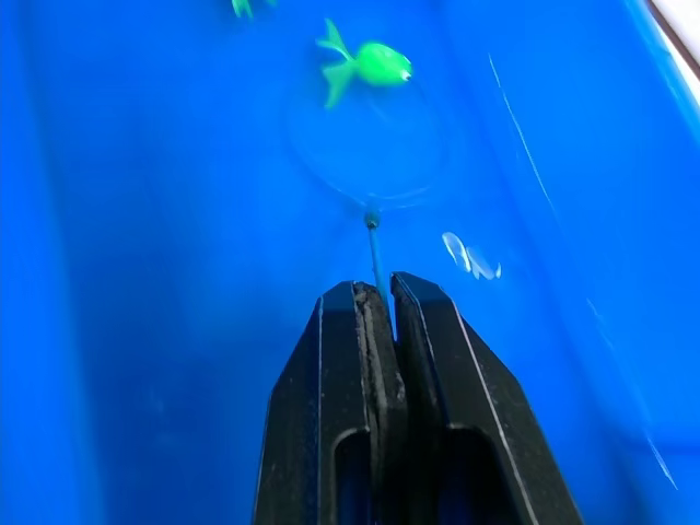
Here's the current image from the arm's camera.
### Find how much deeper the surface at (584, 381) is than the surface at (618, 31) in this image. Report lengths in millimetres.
23

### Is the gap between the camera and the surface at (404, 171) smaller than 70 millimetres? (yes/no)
No

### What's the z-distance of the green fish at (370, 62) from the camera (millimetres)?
156

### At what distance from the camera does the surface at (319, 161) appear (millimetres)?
149

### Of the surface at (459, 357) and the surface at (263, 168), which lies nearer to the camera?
surface at (459, 357)

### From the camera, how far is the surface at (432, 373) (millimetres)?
62

